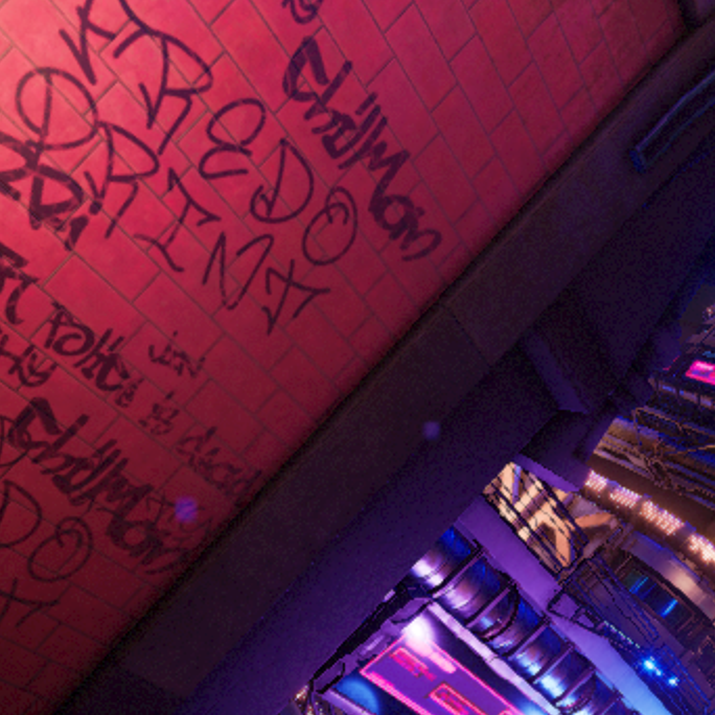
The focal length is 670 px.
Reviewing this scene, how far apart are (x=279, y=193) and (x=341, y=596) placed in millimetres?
6597

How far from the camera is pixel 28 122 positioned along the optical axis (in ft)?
21.3

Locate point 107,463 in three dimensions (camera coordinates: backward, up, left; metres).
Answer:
(-7.55, -1.25, 2.92)

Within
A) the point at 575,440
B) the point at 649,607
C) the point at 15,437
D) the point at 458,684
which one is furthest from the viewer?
the point at 649,607

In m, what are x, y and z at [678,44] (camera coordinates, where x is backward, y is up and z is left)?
(-9.84, 3.99, -4.20)

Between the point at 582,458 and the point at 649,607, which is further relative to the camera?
the point at 649,607

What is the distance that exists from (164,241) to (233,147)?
1.22 m

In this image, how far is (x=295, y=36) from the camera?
7.52m

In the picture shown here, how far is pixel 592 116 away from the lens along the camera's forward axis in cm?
960

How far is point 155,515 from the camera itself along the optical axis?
26.2 ft

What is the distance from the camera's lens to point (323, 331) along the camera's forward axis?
334 inches

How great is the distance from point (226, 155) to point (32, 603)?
5.61 metres

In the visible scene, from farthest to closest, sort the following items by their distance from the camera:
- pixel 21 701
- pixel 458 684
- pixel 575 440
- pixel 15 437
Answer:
pixel 458 684, pixel 575 440, pixel 21 701, pixel 15 437

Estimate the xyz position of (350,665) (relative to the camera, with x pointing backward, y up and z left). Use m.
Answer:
(-12.66, -6.23, 0.16)

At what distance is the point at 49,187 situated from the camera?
669 cm

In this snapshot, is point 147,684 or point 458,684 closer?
point 147,684

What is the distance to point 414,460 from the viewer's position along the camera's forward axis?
10.8 m

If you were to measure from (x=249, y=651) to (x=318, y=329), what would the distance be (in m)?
5.54

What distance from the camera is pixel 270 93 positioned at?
24.7 ft

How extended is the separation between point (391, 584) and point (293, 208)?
21.9ft

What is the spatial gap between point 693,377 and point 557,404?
62.0 meters

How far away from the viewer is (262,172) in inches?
302

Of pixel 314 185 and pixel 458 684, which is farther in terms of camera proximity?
pixel 458 684
